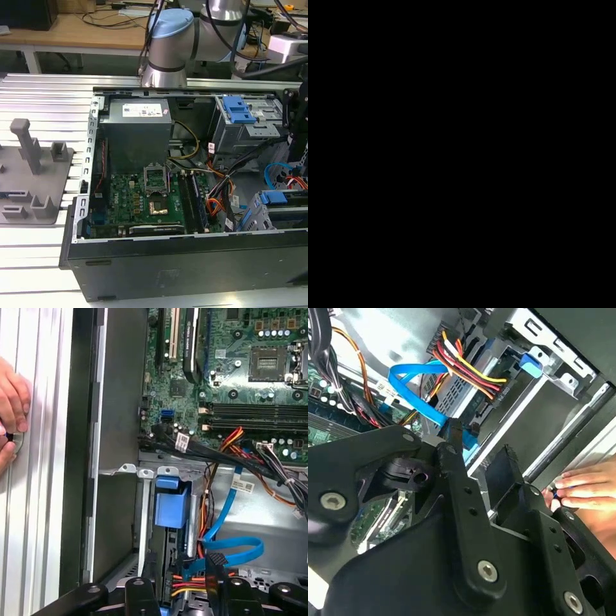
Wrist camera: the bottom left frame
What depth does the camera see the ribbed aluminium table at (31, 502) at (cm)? 43.2 cm
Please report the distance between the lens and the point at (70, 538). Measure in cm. 20.9 cm
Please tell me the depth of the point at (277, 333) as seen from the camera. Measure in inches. 11.9 in
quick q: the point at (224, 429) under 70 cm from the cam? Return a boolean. true
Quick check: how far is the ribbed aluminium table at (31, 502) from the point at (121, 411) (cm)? 26.3 cm
